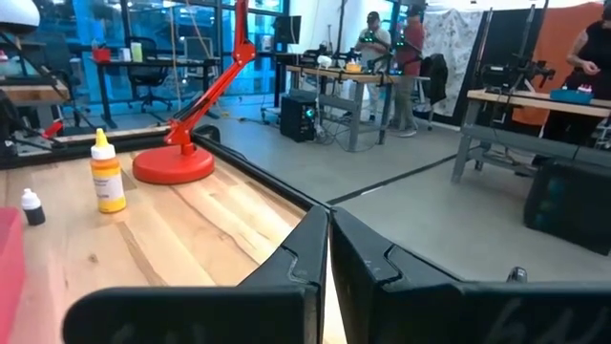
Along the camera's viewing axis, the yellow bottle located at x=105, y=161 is 16.7 in out.
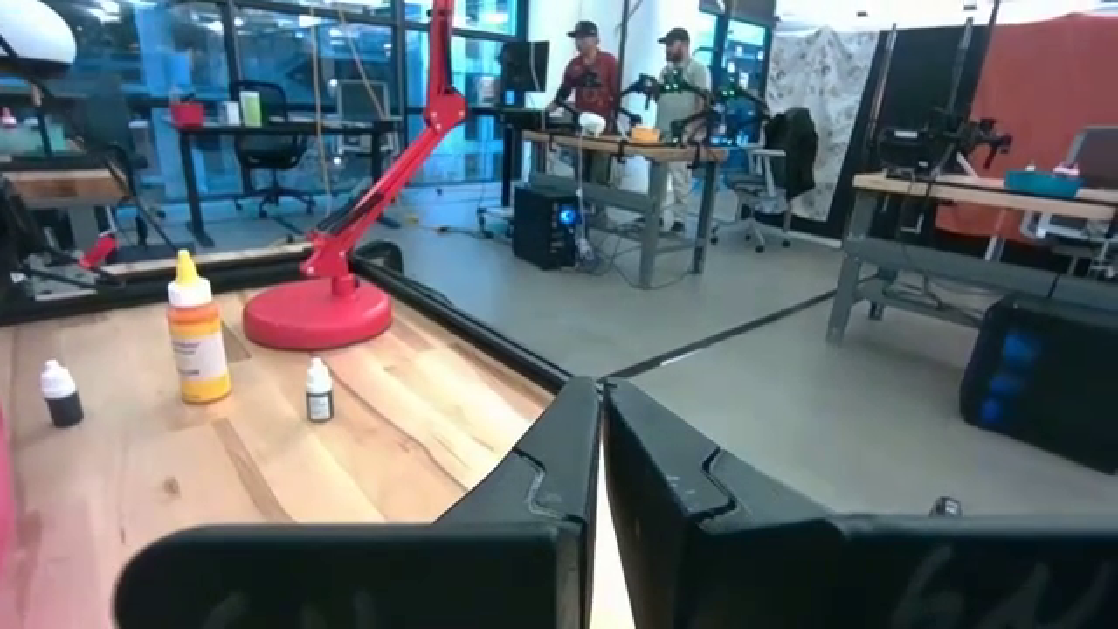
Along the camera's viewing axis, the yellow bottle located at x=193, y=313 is 16.8 in out.
